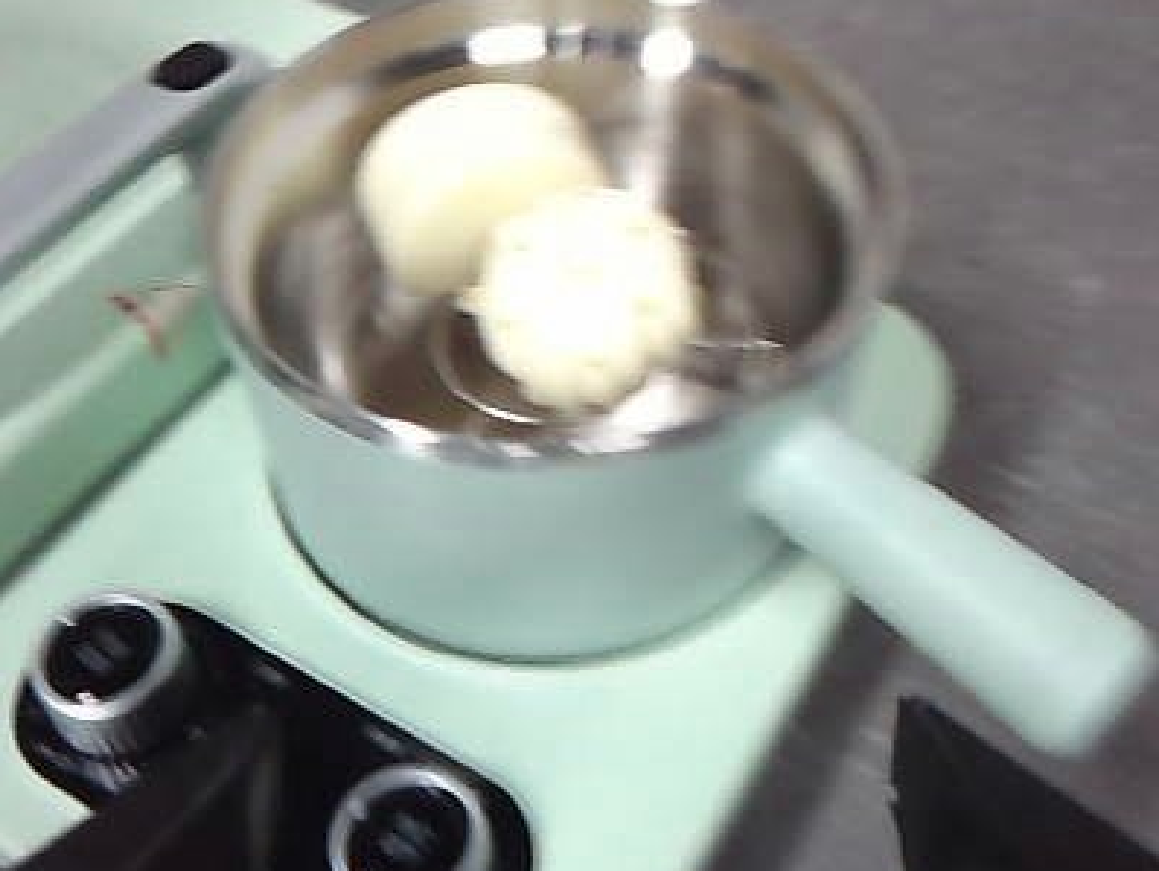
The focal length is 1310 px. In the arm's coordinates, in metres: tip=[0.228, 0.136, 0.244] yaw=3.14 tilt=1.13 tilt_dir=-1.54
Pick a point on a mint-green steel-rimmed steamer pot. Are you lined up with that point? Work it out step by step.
Mint-green steel-rimmed steamer pot: at (557, 514)
Where the gripper would land if it went straight down: below the picture
Offset right in the picture ≈ -0.011 m
Offset up in the picture ≈ 0.109 m
Picture right, in the arm's axes = (cos(yaw), sin(yaw)) = (cos(3.14), sin(3.14)) = (-1.000, 0.002)
Picture up, in the arm's axes = (-sin(yaw), cos(yaw)) = (-0.002, -1.000)
Move = offset right × picture right + offset up × picture up = -0.011 × (-1.000, 0.002) + 0.109 × (-0.002, -1.000) = (0.011, -0.109) m
New position = tip + move = (0.228, 0.136) + (0.011, -0.109) = (0.239, 0.027) m
Length of the move = √(0.011² + (-0.109)²) = 0.110 m
Lined up (within 0.02 m)? 0.110 ≥ 0.02, so no
